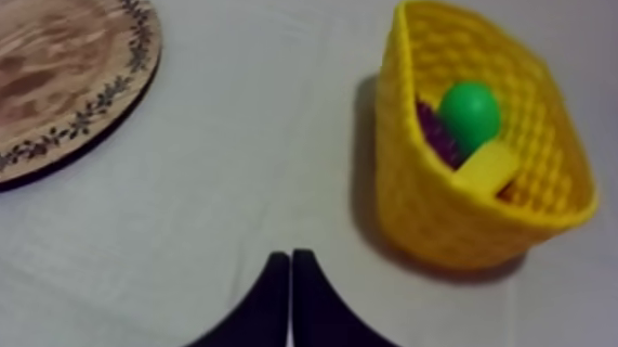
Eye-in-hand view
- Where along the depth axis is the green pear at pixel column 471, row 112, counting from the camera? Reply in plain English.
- The distance from the camera to the green pear at pixel column 471, row 112 is 362 millimetres.
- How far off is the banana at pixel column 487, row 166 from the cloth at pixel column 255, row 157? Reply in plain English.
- The distance separating the cloth at pixel column 255, row 157 and the banana at pixel column 487, row 166 is roughly 194 millimetres.
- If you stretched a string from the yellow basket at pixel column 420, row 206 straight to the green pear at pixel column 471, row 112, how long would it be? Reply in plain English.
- Measured in 3D, the distance from the yellow basket at pixel column 420, row 206 to the green pear at pixel column 471, row 112 is 153 millimetres.
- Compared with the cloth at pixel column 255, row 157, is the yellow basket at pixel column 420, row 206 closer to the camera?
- yes
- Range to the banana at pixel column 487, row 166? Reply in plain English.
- The banana at pixel column 487, row 166 appears at a camera distance of 337 millimetres.
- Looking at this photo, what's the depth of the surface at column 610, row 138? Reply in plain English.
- Judging by eye, the surface at column 610, row 138 is 533 millimetres from the camera.
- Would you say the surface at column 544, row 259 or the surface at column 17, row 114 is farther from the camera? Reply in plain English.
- Seen from the camera, of the surface at column 544, row 259 and the surface at column 17, row 114 the further one is the surface at column 544, row 259.
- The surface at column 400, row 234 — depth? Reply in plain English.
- Seen from the camera, the surface at column 400, row 234 lies at a depth of 293 millimetres.
